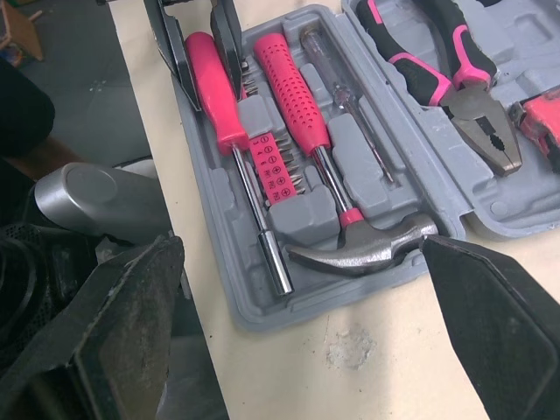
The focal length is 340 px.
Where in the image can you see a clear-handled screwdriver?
(346,97)

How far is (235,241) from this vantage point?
0.194 meters

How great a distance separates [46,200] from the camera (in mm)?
305

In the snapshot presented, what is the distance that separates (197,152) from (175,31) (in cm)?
7.3

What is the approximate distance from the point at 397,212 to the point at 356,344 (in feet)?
0.240

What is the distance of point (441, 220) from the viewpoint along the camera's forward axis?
0.572 feet

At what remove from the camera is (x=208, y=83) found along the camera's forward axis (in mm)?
216

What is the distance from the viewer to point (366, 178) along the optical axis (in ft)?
0.629

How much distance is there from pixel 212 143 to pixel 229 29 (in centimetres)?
7.2

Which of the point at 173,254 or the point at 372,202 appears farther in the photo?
the point at 372,202

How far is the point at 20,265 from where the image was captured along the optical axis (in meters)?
0.227

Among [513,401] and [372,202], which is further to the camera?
[372,202]

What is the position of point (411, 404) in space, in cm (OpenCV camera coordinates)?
(6.4, 9.3, 16.3)

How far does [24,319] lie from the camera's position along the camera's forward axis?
8.62 inches

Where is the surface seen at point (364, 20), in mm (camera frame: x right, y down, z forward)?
(59, -131, 235)

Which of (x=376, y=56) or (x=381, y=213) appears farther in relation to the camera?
(x=376, y=56)

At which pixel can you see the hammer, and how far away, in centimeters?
[367, 249], 17.5 centimeters

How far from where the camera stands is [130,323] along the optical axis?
6.4cm

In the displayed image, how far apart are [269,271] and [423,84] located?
14.3 centimetres
